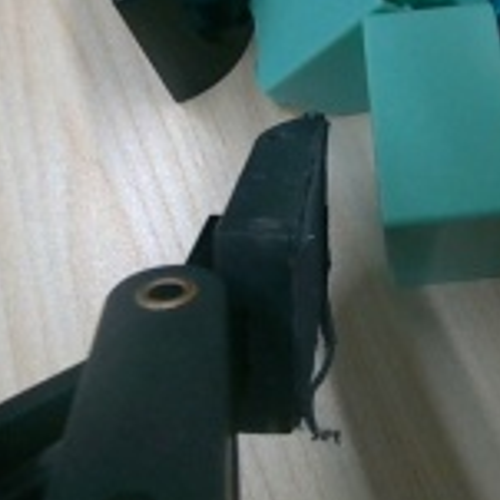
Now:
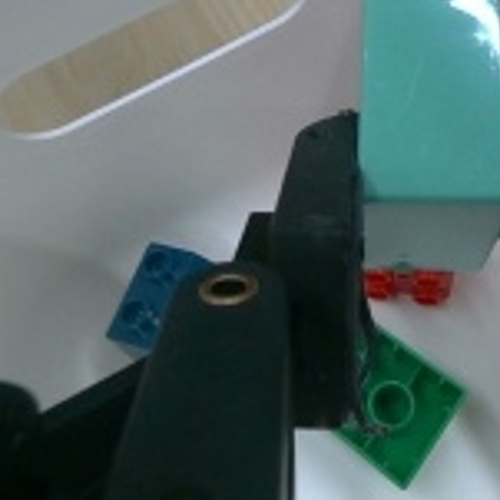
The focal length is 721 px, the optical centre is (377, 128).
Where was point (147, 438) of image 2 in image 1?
on the gripper
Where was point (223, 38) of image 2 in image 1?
out of view
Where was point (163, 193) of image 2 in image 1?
out of view
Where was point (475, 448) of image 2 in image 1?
out of view
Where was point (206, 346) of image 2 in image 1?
on the gripper
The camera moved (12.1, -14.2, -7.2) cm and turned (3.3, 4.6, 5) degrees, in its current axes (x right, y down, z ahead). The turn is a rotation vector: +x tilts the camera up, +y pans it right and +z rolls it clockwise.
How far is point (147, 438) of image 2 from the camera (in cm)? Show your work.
In image 1: it moves with the camera, so can't triangulate
Estimated depth ≈ 5.0 cm
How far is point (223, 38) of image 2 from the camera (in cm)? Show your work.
In image 1: out of view, so can't triangulate
Estimated depth ≈ 30.6 cm
